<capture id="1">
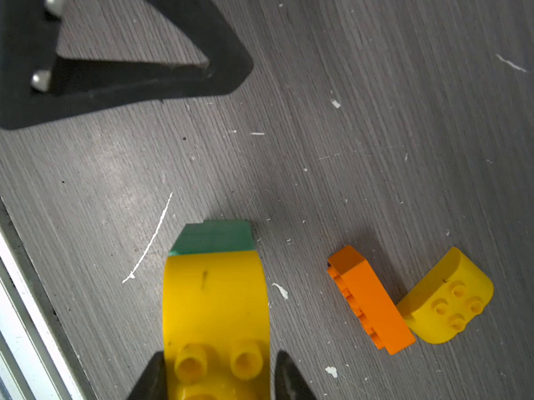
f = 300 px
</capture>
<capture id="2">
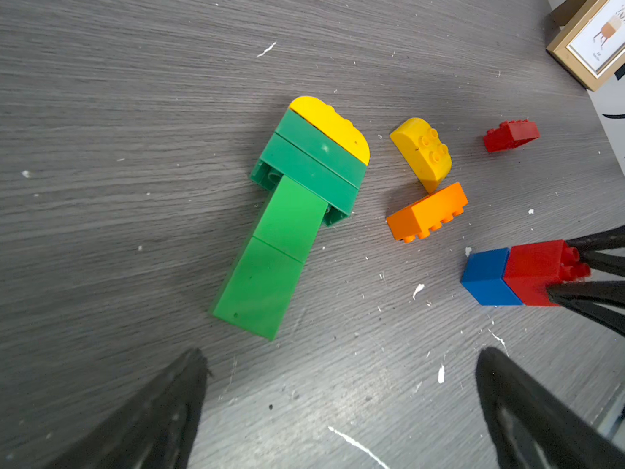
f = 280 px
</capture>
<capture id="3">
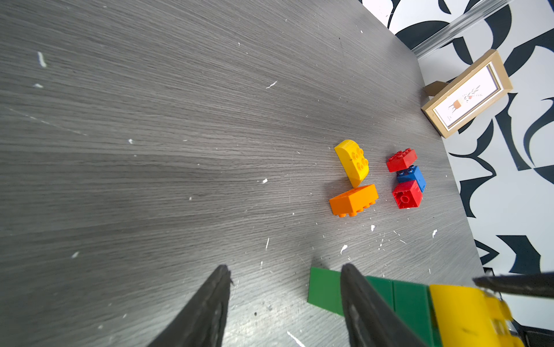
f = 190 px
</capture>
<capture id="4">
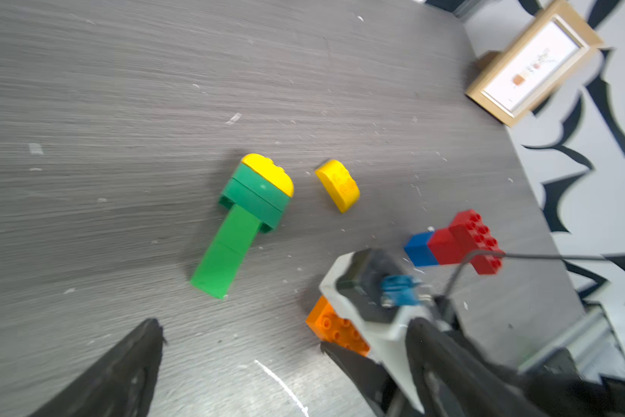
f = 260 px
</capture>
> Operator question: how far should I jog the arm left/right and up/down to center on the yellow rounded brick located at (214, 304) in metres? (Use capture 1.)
In the wrist camera view, aligning the jaws with the yellow rounded brick located at (214, 304) takes a move of 0.004 metres left and 0.021 metres up.
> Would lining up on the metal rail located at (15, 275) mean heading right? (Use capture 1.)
No.
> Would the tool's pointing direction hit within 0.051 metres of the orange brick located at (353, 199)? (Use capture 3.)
No.
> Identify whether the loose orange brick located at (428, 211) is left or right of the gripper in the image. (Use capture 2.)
Relative to the end effector, the loose orange brick located at (428, 211) falls on the right.
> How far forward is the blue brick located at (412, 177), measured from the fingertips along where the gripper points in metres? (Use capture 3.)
The blue brick located at (412, 177) lies ahead of the gripper tips, along the gripper axis, by 0.249 metres.
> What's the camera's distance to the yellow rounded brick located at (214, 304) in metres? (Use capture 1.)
Seen from the camera, the yellow rounded brick located at (214, 304) lies at a depth of 0.090 metres.
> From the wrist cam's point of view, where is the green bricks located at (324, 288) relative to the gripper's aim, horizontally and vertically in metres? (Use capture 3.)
The gripper is lined up with the green bricks located at (324, 288) once it moves 0.040 metres right and 0.092 metres down.
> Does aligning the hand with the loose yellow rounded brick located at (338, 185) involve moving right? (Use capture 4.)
Yes.
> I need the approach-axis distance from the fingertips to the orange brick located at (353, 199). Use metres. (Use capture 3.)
Measured along the approach axis, the fingertips are short of the orange brick located at (353, 199) by 0.125 metres.
